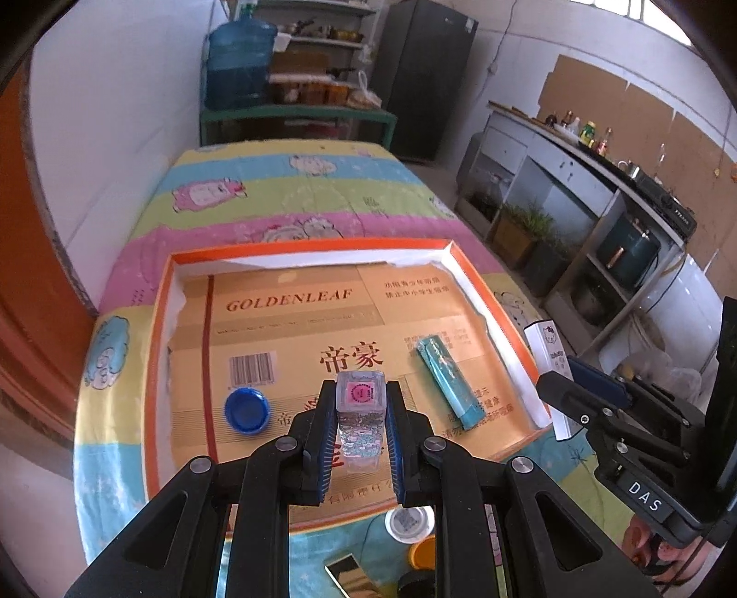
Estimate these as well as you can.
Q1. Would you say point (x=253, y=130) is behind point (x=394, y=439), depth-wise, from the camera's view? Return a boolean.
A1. true

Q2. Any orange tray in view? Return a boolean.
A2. true

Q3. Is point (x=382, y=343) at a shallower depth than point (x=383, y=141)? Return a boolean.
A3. true

